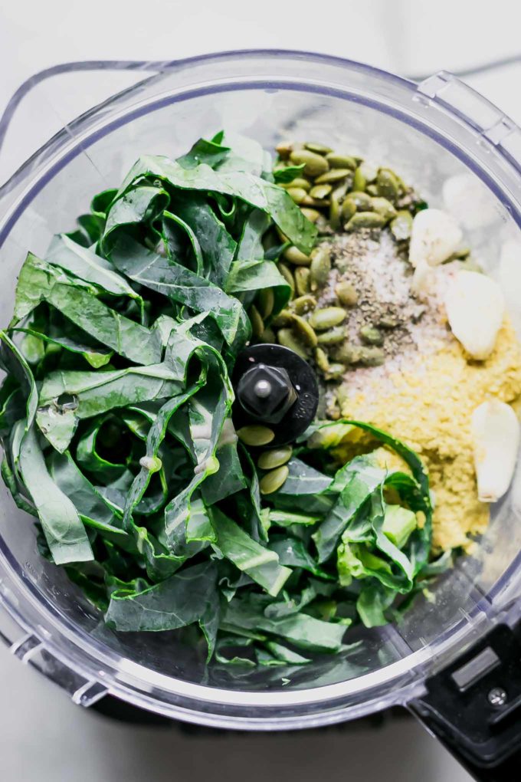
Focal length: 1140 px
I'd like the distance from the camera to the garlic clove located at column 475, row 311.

36.9 cm.

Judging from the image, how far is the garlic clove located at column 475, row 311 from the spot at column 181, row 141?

11.2 cm.

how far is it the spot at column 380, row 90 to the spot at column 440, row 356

8.8 cm.

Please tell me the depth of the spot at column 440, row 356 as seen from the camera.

37.5 cm.

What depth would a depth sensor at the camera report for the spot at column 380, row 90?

36.4 cm.

